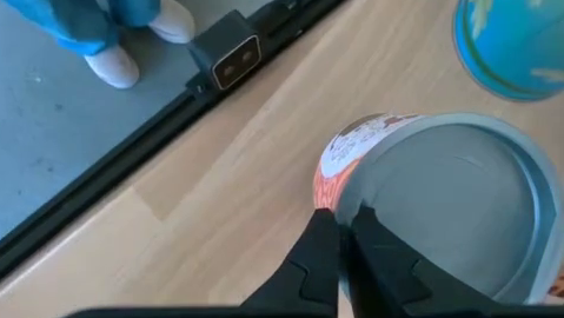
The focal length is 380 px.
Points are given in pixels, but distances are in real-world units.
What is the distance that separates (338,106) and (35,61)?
3.962 feet

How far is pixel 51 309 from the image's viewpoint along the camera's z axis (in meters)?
0.294

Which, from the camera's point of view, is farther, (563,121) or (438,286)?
(563,121)

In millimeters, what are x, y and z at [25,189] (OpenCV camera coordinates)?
(-699, 83, 1065)

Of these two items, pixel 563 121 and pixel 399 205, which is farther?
pixel 563 121

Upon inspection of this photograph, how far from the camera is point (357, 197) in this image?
0.317 feet

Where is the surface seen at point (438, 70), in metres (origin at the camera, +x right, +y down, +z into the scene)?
(0.072, -0.041, 0.171)

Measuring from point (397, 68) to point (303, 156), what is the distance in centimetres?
5.9

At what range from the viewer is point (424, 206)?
4.09 inches

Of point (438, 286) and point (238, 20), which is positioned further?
point (238, 20)

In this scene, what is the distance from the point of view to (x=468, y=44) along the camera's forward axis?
17.0cm

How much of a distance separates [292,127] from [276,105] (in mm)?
12

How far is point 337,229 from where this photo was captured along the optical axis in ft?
0.287

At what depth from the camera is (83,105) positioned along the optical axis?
3.583ft

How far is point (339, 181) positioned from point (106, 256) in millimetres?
258

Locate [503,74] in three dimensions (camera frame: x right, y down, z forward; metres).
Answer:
(0.098, -0.037, 0.162)

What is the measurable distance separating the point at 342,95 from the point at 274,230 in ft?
0.216

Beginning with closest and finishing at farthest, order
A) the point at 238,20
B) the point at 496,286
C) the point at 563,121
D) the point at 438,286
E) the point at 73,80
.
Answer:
1. the point at 438,286
2. the point at 496,286
3. the point at 563,121
4. the point at 238,20
5. the point at 73,80

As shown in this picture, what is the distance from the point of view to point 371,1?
0.175 m

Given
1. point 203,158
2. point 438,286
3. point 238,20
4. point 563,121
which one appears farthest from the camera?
point 203,158

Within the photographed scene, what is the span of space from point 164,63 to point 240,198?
103.7 centimetres

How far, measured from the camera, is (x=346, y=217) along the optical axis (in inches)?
3.82

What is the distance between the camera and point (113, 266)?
11.72 inches
